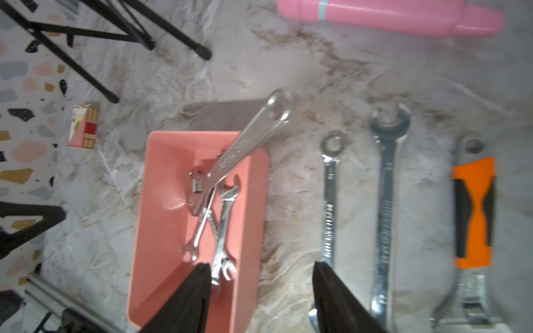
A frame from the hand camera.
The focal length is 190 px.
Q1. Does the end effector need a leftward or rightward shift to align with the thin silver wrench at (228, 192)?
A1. left

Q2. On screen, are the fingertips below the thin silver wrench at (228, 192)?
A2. Yes.

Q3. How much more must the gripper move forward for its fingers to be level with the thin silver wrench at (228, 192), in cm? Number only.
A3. 17.6

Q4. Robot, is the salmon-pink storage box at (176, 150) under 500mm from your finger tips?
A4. Yes.

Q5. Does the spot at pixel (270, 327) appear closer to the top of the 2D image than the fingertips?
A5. No.

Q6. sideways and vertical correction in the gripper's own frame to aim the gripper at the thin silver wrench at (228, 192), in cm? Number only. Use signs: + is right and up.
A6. (-5.4, -7.4)

